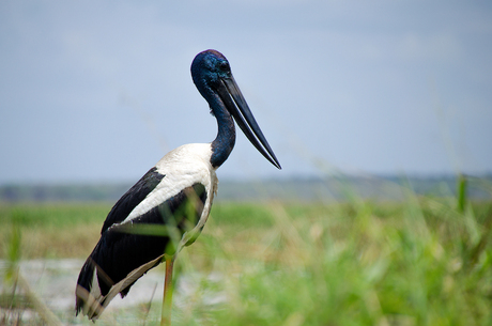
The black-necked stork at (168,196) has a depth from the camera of 1.78 m.
